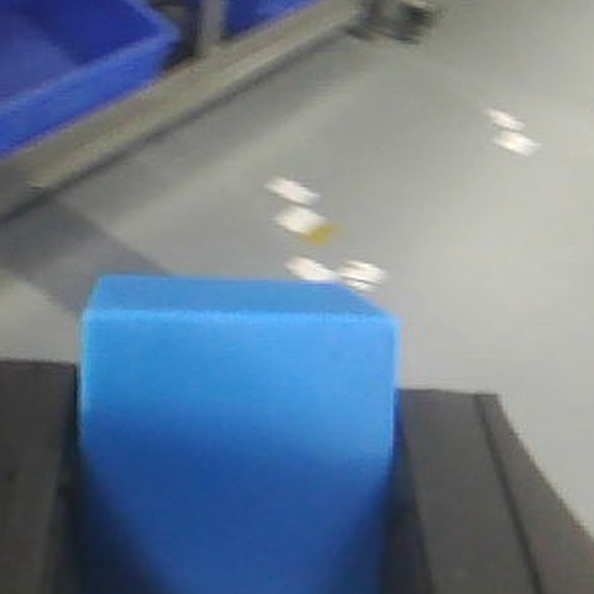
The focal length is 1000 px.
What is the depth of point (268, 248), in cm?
160.6
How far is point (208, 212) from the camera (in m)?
1.66
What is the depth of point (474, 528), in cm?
9.1
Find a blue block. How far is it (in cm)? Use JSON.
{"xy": [238, 399], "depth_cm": 10.4}
